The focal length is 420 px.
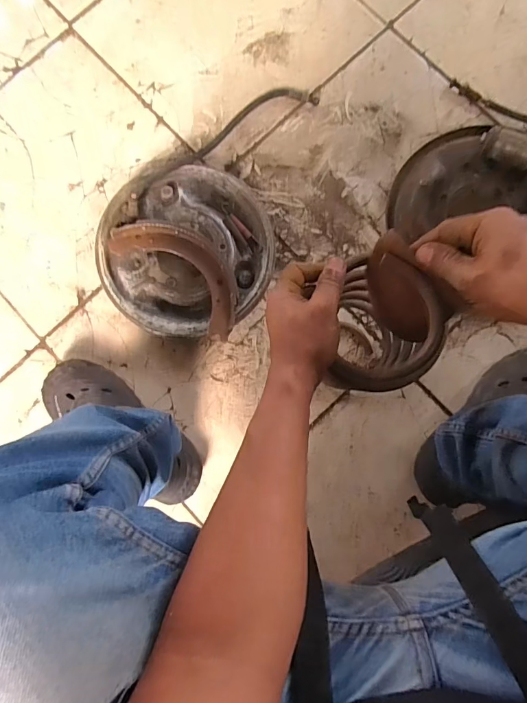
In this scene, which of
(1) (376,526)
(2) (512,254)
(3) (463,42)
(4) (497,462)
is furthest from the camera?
(3) (463,42)

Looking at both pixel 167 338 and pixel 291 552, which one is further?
pixel 167 338

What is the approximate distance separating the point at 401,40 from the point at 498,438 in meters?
0.672

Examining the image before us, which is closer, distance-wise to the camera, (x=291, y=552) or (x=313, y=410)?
(x=291, y=552)

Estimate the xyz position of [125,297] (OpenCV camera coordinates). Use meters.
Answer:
(-0.213, -0.083, 0.648)

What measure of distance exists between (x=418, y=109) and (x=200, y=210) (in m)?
0.408

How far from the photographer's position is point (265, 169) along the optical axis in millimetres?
706

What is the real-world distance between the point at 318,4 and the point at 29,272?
67.3cm

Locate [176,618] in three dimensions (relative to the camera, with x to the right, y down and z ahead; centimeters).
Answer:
(-5.4, 16.5, 25.9)

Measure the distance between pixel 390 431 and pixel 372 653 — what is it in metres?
0.385

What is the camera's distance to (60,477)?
0.306 meters

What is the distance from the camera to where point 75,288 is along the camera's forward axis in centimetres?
70.5

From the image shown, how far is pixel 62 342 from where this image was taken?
2.289 ft

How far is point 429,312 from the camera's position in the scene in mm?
377

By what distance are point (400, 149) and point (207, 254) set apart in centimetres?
37.4

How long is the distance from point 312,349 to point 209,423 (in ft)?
1.184

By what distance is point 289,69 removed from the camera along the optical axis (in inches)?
27.92

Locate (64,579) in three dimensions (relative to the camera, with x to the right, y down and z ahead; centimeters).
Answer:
(-11.3, 13.0, 23.9)

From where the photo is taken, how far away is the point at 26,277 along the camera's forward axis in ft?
2.309

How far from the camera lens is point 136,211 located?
631 mm

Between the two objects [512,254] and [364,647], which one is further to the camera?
[364,647]

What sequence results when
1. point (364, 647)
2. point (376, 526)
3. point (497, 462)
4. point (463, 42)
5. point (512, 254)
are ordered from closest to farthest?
point (512, 254)
point (364, 647)
point (497, 462)
point (376, 526)
point (463, 42)

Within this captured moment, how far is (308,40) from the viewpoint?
0.717 meters
